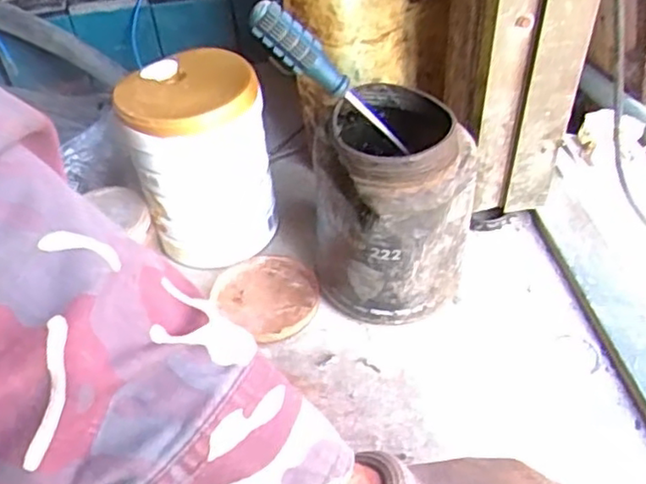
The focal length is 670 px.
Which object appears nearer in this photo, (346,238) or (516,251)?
(346,238)

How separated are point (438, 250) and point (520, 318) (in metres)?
0.107

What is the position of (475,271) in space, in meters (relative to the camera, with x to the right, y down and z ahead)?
(0.143, 0.027, 0.627)

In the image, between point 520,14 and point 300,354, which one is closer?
point 520,14

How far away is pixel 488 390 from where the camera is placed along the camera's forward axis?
0.548 m

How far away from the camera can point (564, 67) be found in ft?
1.743

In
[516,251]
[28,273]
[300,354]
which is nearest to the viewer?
[28,273]

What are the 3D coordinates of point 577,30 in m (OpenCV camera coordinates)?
(0.195, -0.162, 0.509)

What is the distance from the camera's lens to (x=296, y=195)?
2.378ft

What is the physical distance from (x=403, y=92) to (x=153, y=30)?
46.1 cm

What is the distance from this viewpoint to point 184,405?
9.39 inches

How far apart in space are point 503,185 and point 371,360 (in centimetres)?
21.2

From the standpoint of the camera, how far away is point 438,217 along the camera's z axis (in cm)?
51.5

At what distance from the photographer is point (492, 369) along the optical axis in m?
0.561

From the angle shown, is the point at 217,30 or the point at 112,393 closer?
the point at 112,393

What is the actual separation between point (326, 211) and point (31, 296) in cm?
36.0

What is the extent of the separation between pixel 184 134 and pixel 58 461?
363 mm

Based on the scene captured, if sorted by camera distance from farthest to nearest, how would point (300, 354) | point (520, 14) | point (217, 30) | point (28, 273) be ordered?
point (217, 30) → point (300, 354) → point (520, 14) → point (28, 273)

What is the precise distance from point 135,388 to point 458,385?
370 millimetres

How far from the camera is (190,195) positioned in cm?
61.4

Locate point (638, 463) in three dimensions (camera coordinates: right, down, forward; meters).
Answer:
(0.230, 0.161, 0.485)

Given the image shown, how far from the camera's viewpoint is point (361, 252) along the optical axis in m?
0.537

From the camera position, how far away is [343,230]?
0.545m
